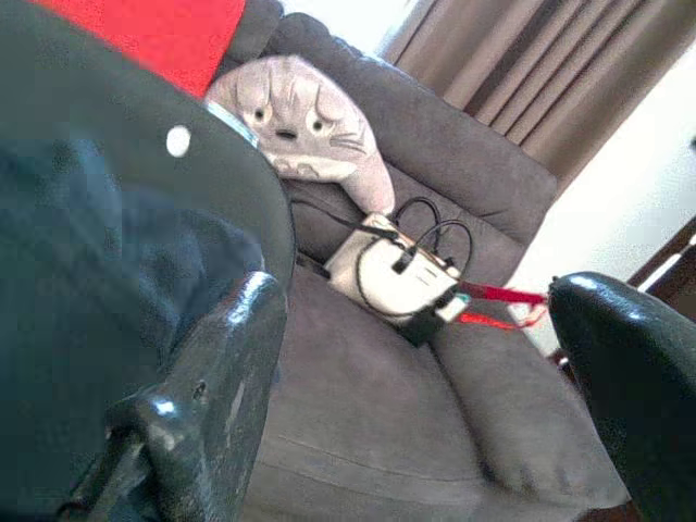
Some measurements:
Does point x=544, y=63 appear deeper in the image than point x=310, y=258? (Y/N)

Y

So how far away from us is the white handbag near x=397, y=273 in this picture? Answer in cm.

Approximately 93 centimeters

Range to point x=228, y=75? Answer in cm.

Approximately 90 centimeters

